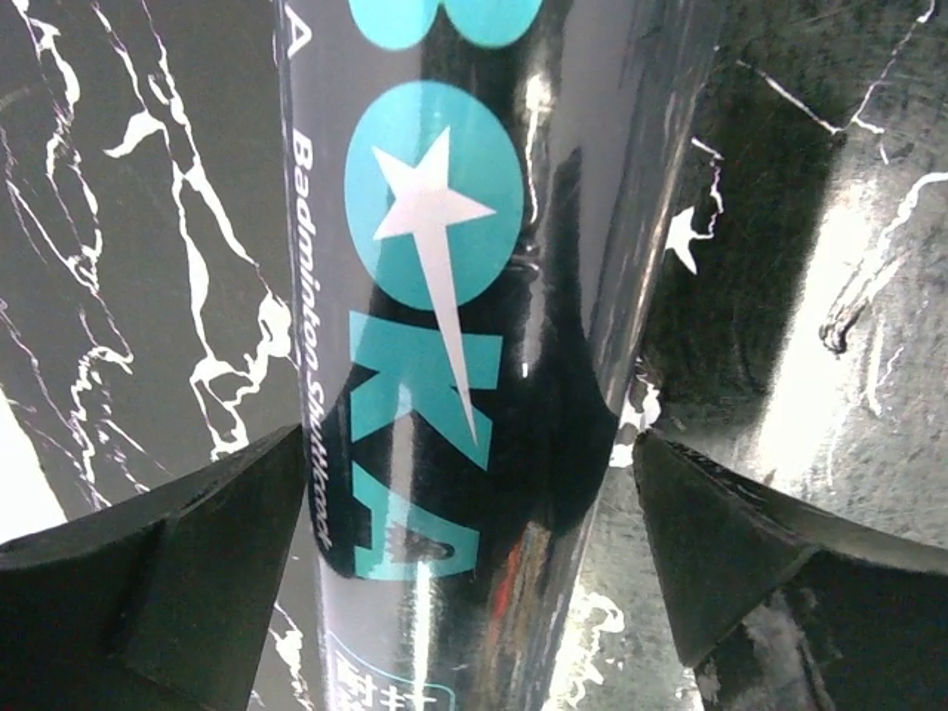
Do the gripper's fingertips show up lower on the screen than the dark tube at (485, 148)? yes
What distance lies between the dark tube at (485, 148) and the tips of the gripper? approximately 8.6cm
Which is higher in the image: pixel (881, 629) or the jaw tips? the jaw tips
